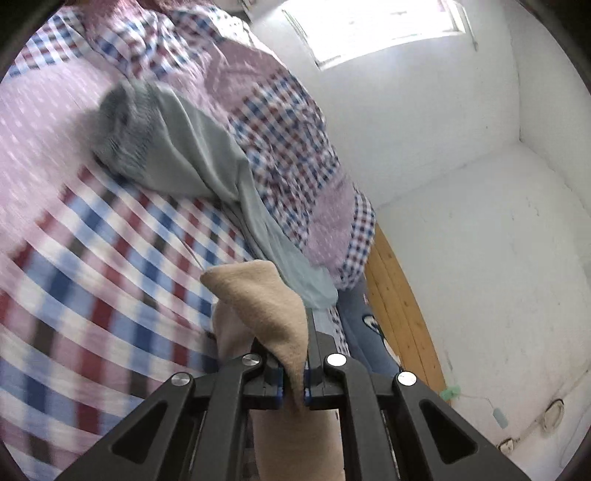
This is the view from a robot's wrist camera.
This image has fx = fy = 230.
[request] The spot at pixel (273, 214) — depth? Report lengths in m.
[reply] 0.733 m
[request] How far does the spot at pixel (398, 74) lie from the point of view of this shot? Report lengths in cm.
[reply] 90.6 cm
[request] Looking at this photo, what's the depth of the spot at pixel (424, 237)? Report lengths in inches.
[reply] 54.8 in
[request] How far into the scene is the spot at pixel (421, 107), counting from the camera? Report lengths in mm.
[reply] 1065 mm
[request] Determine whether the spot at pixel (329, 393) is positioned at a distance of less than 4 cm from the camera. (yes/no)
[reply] no
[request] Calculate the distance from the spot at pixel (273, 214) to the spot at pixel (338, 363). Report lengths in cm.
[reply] 68.5 cm
